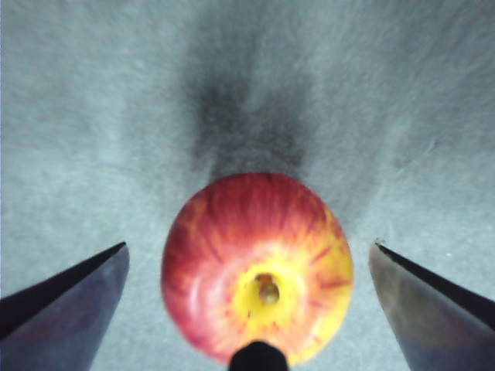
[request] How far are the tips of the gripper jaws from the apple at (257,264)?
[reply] About 1.9 centimeters
